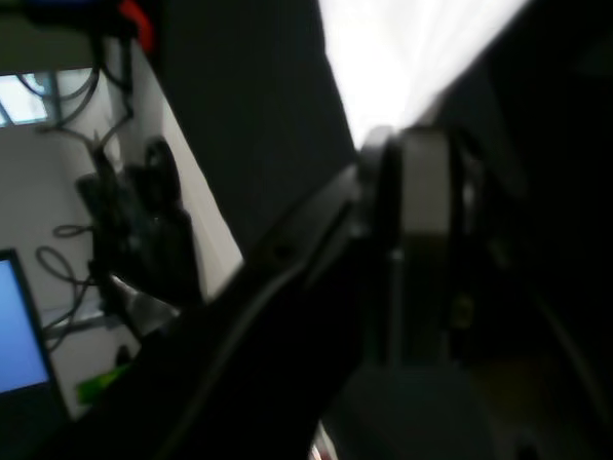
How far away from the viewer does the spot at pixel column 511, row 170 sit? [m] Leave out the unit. 0.162
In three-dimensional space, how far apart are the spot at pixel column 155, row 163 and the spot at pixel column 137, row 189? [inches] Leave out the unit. 1.3
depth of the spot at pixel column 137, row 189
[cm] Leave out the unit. 60.0
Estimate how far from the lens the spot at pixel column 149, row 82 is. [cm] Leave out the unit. 58.3
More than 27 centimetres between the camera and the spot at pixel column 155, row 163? yes
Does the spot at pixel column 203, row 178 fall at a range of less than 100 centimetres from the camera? yes
